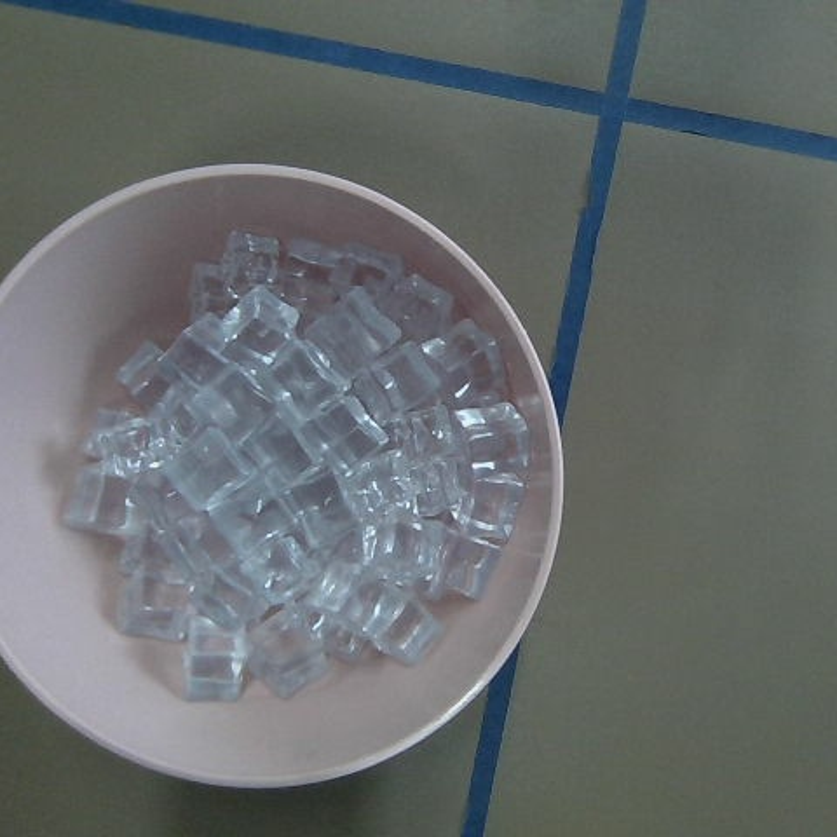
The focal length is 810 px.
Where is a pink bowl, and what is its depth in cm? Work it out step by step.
Pixel: (100, 286)
Opposite edges: (260, 166), (260, 785)
Size in pixels = 785 - 166 = 619 px
Actual size ≈ 20.0 cm
Distance = focal length * actual size / size in pixels = 810 * 20.0 / 619 = 26.2 cm
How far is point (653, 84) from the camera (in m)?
0.347
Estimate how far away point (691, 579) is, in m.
0.357
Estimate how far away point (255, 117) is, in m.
0.348
